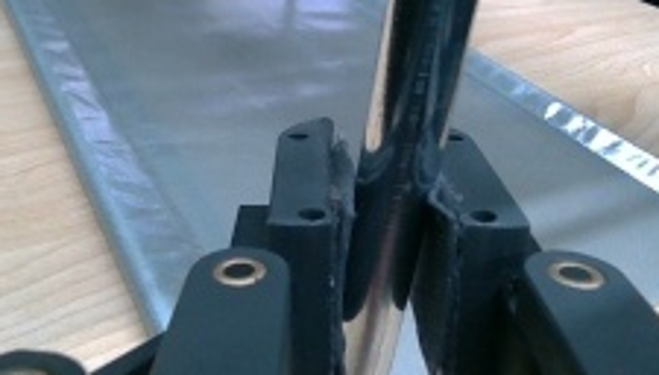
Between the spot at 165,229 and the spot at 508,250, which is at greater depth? the spot at 165,229
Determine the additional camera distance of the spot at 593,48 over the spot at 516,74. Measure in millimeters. 74 millimeters
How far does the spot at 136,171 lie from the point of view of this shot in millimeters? 271 millimeters
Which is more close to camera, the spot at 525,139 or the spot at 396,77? the spot at 396,77
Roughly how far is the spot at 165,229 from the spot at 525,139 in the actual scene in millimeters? 206 millimeters
